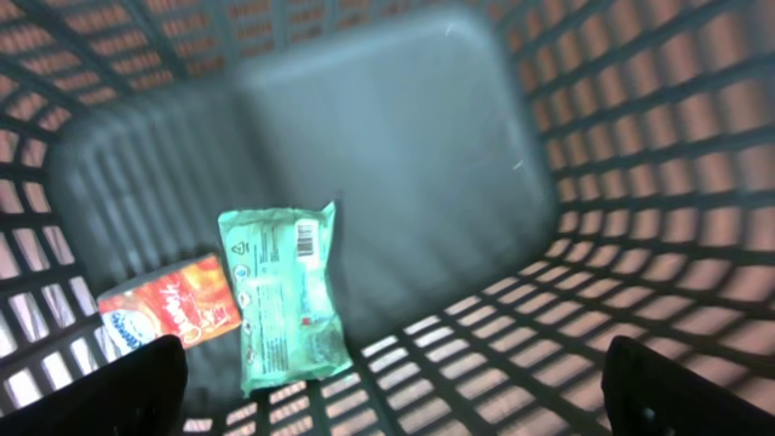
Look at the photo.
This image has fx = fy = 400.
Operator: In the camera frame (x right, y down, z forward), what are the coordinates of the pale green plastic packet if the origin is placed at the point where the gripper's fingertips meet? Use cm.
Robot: -8.1, -2.0, 18.9
